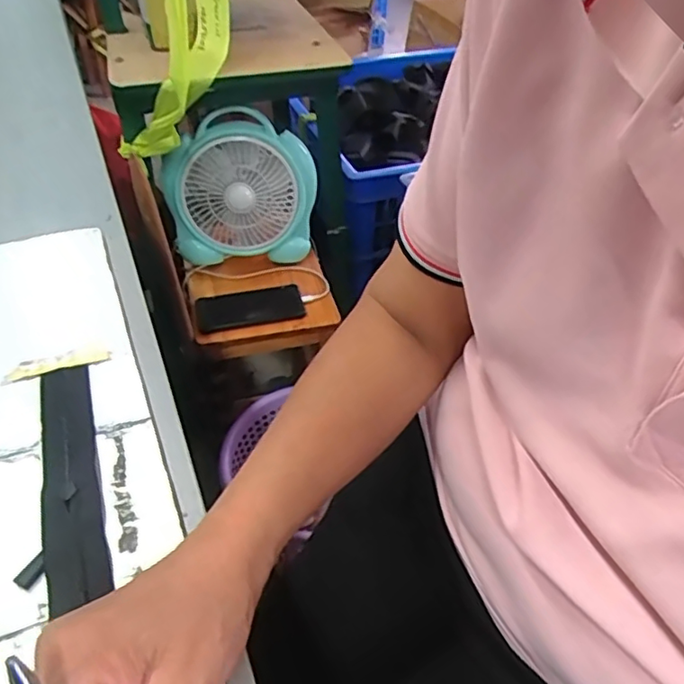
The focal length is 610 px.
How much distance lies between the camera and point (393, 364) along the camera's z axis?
380mm

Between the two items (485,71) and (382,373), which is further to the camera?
(382,373)

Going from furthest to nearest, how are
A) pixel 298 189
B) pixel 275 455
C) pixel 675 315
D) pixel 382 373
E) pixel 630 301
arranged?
1. pixel 298 189
2. pixel 382 373
3. pixel 275 455
4. pixel 630 301
5. pixel 675 315

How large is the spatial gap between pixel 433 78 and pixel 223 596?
1.63 metres

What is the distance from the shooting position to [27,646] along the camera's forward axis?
0.948 feet

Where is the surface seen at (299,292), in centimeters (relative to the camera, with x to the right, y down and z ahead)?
(-6.9, -8.1, 97.8)

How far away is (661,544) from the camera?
0.777ft

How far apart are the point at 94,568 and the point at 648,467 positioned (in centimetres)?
27.4

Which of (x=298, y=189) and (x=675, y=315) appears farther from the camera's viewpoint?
(x=298, y=189)

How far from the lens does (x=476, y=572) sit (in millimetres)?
368

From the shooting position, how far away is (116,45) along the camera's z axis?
2.955 ft

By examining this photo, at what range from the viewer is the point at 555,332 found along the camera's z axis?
0.870 feet

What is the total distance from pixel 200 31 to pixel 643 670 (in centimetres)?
88.5

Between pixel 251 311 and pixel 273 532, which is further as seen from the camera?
pixel 251 311

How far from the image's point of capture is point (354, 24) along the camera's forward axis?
1.70 m

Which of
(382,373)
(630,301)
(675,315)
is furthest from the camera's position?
(382,373)

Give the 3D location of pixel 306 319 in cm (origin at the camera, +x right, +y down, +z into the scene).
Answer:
(-5.5, -3.4, 93.5)

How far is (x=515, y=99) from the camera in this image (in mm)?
242

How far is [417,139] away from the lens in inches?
55.00

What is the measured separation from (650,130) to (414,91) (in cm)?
143.9

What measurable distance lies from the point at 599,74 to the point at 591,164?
0.03 metres

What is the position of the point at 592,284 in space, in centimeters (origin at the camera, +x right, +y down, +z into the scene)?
(10.0, -2.3, 24.2)

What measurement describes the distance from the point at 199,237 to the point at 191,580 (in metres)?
0.82
